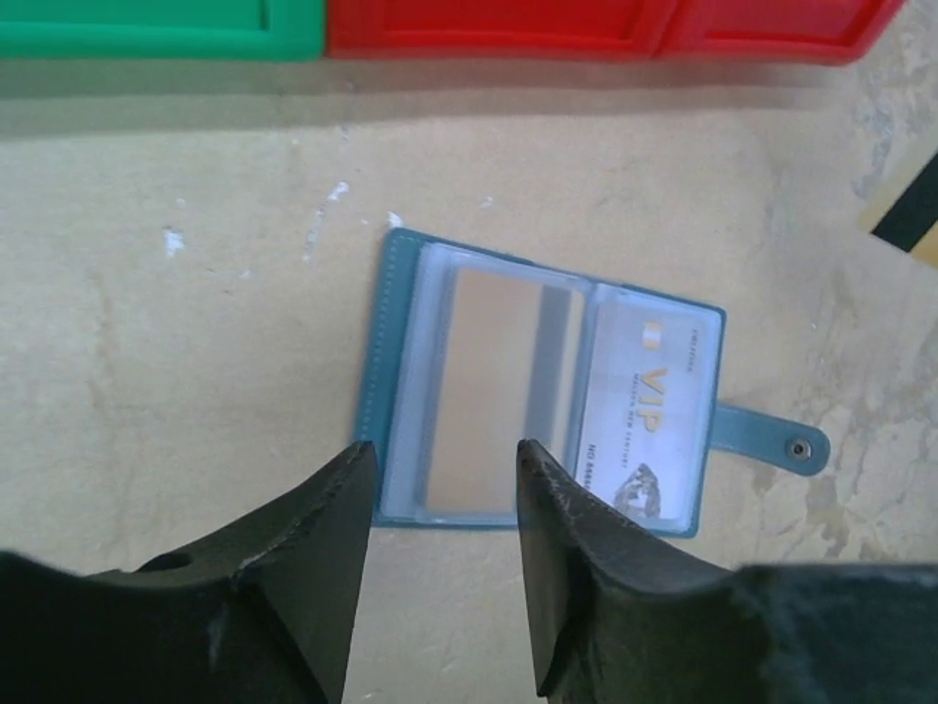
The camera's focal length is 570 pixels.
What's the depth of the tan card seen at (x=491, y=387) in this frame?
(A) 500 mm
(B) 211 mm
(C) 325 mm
(B)
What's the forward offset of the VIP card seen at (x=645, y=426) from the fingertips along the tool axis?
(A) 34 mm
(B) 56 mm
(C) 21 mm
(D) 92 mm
(B)
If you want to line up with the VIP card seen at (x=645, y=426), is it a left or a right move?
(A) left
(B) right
(B)
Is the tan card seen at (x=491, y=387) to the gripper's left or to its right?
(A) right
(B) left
(A)
